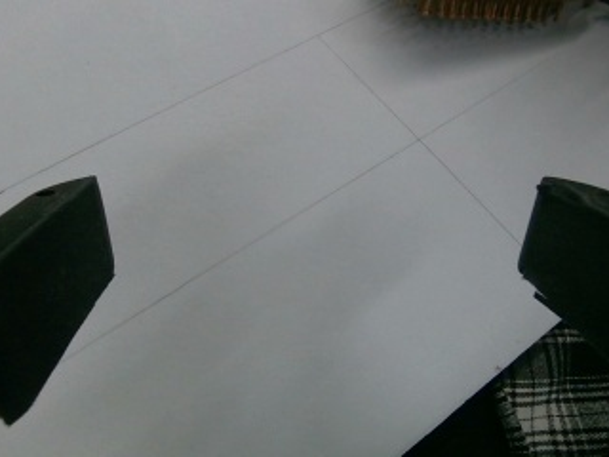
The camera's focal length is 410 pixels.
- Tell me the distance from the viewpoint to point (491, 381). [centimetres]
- Somewhere near 17.5 centimetres.
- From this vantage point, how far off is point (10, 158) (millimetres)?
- About 202 millimetres.
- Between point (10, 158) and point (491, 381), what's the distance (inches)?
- I get 9.9 inches.
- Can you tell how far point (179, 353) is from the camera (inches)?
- Its depth is about 6.6 inches.
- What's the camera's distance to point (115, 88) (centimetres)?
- The depth is 22.6 centimetres.
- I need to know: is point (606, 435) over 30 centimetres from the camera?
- no
